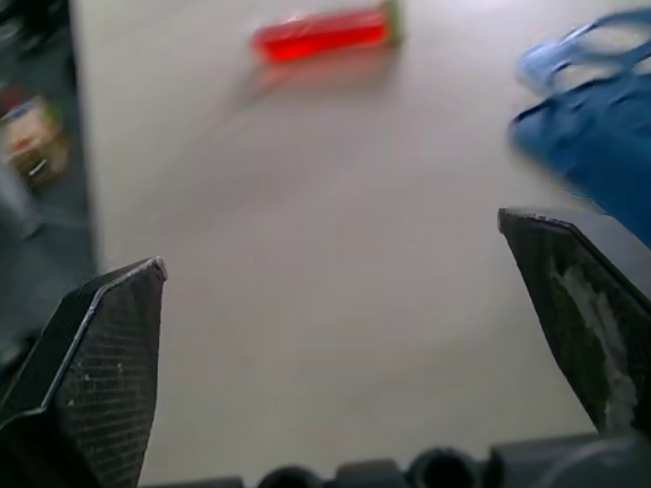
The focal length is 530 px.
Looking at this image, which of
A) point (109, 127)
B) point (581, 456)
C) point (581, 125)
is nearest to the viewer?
point (581, 456)

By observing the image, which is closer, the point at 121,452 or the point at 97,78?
the point at 121,452

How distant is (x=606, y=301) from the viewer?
7.4 centimetres

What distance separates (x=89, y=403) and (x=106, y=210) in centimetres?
26.5

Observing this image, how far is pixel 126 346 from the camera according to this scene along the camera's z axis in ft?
0.268

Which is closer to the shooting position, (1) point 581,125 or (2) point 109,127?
(1) point 581,125

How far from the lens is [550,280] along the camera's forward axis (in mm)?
90

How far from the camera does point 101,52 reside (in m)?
0.443

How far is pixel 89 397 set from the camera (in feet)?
0.221

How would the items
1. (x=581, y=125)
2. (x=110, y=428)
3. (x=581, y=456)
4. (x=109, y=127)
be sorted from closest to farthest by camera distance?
(x=581, y=456)
(x=110, y=428)
(x=581, y=125)
(x=109, y=127)

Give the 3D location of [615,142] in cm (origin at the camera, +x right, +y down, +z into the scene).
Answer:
(11.9, -4.2, 22.2)

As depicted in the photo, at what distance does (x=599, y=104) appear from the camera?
0.235 meters

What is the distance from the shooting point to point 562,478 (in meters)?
0.048

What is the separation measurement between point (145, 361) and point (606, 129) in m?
0.213

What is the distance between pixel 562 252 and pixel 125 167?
30.3 centimetres

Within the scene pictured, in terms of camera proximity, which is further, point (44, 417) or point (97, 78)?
point (97, 78)

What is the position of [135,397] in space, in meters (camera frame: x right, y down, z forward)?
(-0.030, 0.025, 0.082)

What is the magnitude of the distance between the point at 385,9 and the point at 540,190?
0.166m

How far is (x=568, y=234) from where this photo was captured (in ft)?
0.271

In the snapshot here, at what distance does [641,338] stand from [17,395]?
0.250 ft

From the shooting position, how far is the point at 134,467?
76 millimetres

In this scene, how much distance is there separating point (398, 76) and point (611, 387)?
29.9cm

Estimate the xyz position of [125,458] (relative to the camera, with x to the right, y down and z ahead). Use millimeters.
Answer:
(-29, 31, 73)
